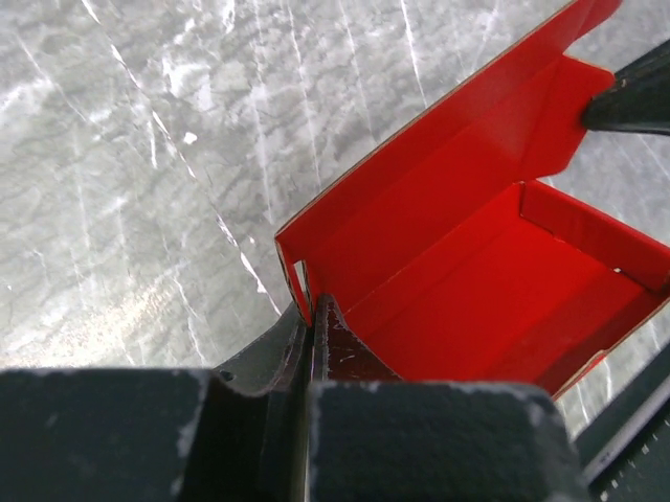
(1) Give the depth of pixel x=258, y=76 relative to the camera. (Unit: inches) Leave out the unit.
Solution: 8.8
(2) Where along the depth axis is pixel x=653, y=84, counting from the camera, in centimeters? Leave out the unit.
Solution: 14.3
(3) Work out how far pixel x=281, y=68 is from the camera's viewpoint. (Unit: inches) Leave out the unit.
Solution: 9.0
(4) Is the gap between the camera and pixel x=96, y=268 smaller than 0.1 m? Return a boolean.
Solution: false
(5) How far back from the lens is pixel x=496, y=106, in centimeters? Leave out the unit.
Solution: 14.7
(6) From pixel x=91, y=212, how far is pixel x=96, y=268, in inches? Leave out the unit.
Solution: 1.0
